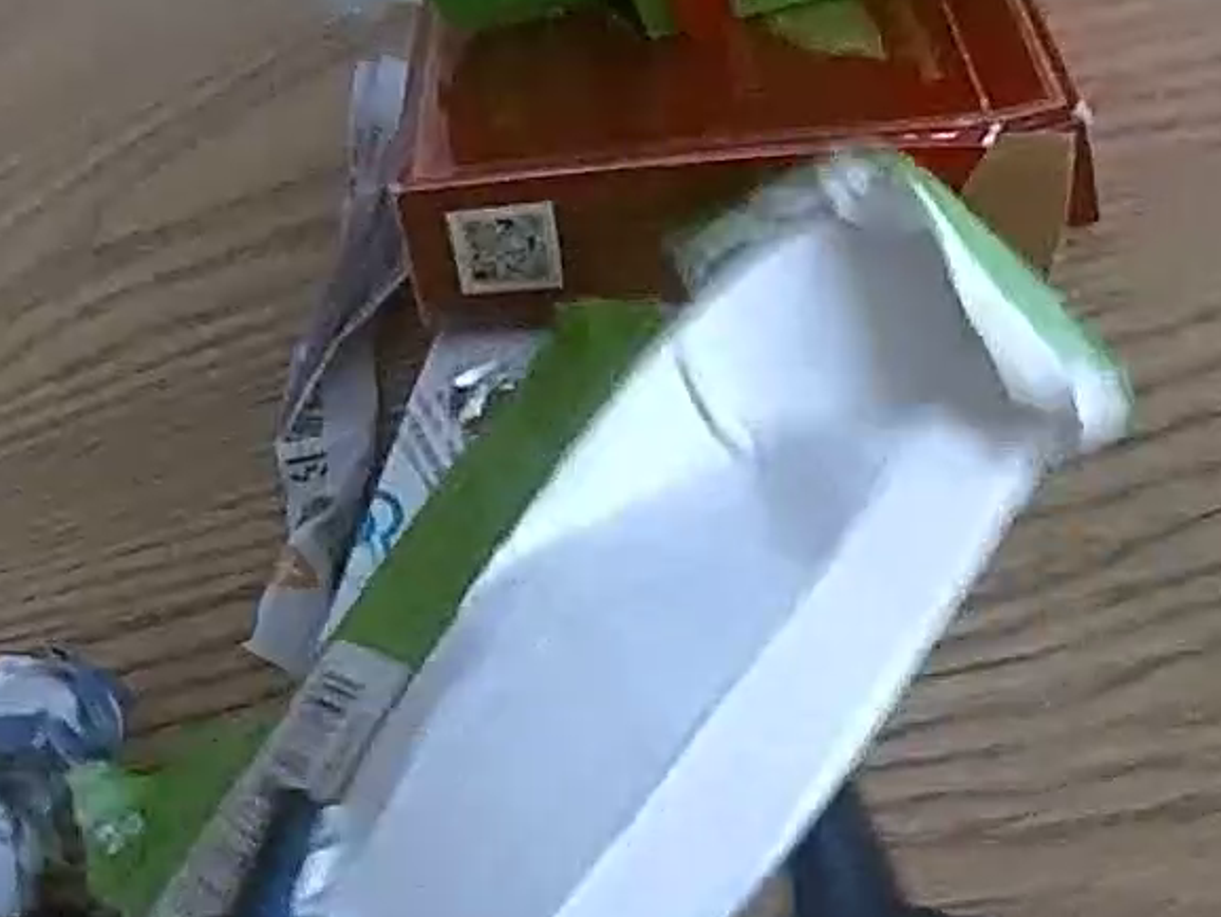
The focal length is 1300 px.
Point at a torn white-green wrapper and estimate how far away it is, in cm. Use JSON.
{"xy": [742, 563], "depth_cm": 10.4}
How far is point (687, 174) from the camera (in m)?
0.16
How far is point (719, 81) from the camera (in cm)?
16.3
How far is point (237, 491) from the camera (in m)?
0.22
